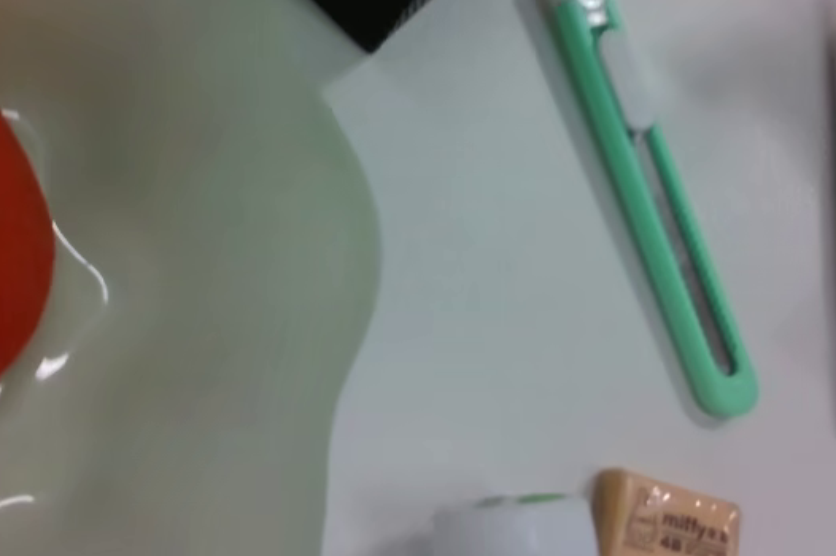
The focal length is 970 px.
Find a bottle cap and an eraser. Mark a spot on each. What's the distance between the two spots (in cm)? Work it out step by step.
Bottle cap: pixel (507, 531), depth ≈ 19.5 cm
Eraser: pixel (666, 521), depth ≈ 22.9 cm
Gap across the image ≈ 4.5 cm
Depth gap = 22.9 - 19.5 = 3.4 cm
Distance = √(gap across the image² + depth gap²) = √(4.5² + 3.4²) = 5.6 cm
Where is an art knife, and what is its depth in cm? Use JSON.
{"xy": [650, 185], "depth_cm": 26.4}
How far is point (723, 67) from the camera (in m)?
0.284
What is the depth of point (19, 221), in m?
0.193
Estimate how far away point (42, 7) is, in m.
0.216
